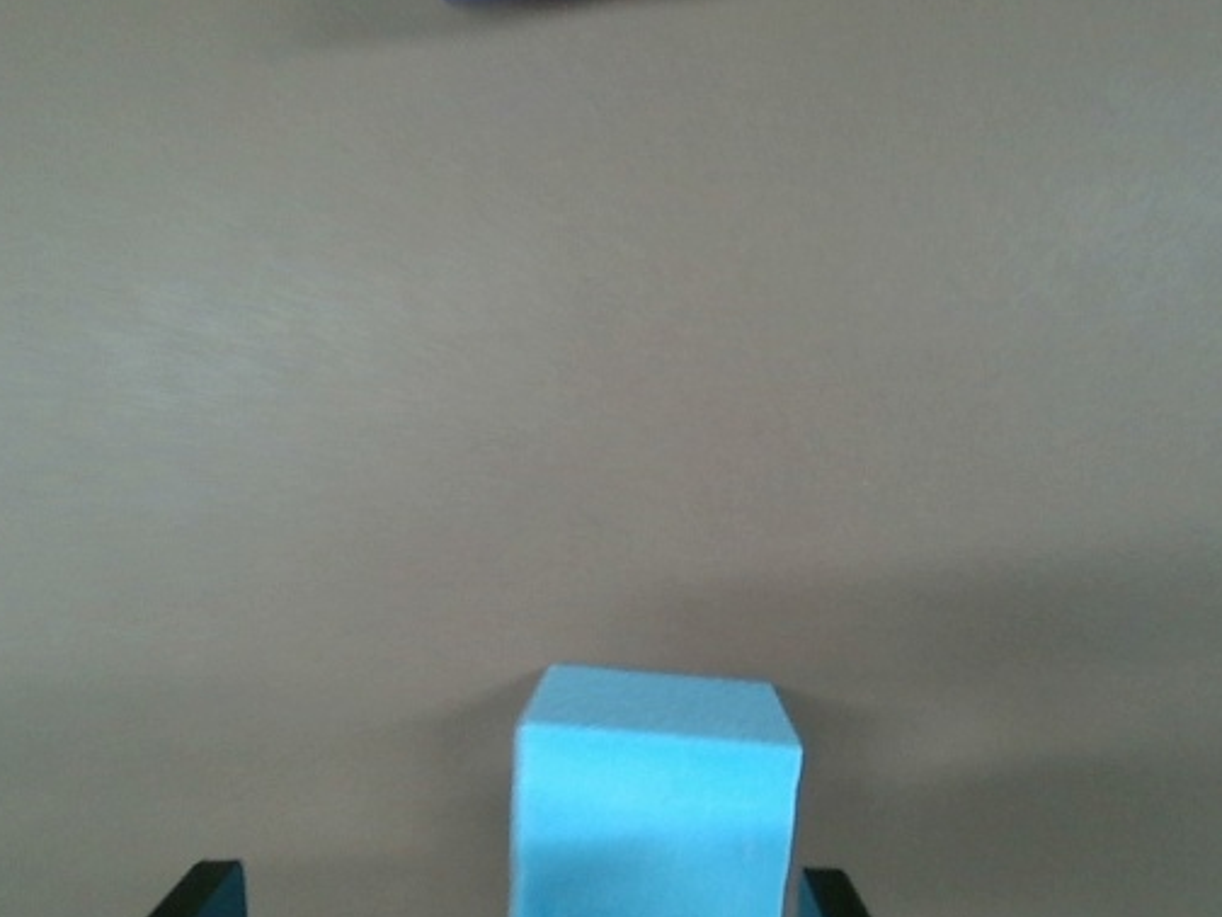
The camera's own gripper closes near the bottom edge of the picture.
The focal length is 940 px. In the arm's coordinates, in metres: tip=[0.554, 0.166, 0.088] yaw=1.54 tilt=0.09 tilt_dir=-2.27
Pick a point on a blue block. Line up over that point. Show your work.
Blue block: at (653, 850)
Spot straight below the gripper: (549, 830)
Offset right in the image ≈ 0.022 m
Offset up in the image ≈ -0.003 m
Image right, in the arm's axes = (cos(yaw), sin(yaw)) = (cos(1.54), sin(1.54)) = (0.031, 1.000)
Image up, in the arm's axes = (-sin(yaw), cos(yaw)) = (-1.000, 0.031)
Move = offset right × image right + offset up × image up = 0.022 × (0.031, 1.000) + (-0.003) × (-1.000, 0.031) = (0.004, 0.022) m
Target = tip + move = (0.554, 0.166) + (0.004, 0.022) = (0.558, 0.188) m
Distance to move = √(0.004² + 0.022²) = 0.022 m
Already lined up (within 0.02 m)? 0.022 ≥ 0.02, so no
